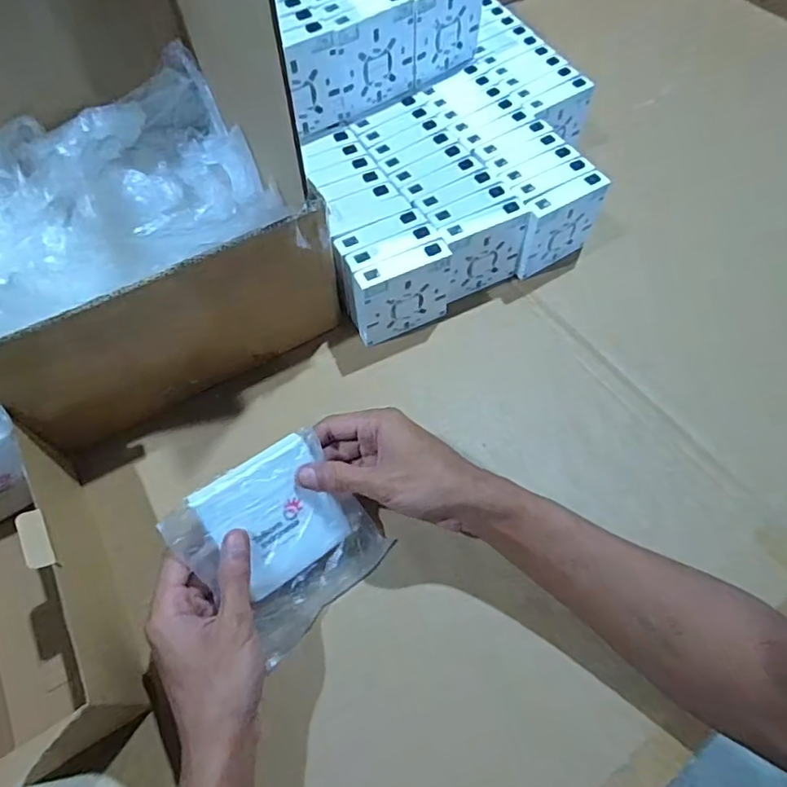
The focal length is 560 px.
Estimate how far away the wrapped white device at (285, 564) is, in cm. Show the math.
Opposite edges: (189, 494), (305, 635)
Actual size ≈ 13.1 cm
Size in pixels = √((305 - 189)² + (635 - 494)²) = 183 px
Depth = focal length × actual size / size in pixels = 560 × 13.1 / 183 = 40.1 cm
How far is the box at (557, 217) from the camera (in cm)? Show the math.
Opposite edges: (604, 175), (518, 278)
Actual size ≈ 13.1 cm
Size in pixels = √((604 - 518)² + (278 - 175)²) = 134 px
Depth = focal length × actual size / size in pixels = 560 × 13.1 / 134 = 54.7 cm
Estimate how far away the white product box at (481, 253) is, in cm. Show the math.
Opposite edges: (527, 211), (447, 304)
Actual size ≈ 11.7 cm
Size in pixels = √((527 - 447)² + (304 - 211)²) = 123 px
Depth = focal length × actual size / size in pixels = 560 × 11.7 / 123 = 53.3 cm
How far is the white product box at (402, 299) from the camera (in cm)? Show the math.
Opposite edges: (355, 311), (450, 275)
Actual size ≈ 9.2 cm
Size in pixels = √((450 - 355)² + (311 - 275)²) = 102 px
Depth = focal length × actual size / size in pixels = 560 × 9.2 / 102 = 50.5 cm
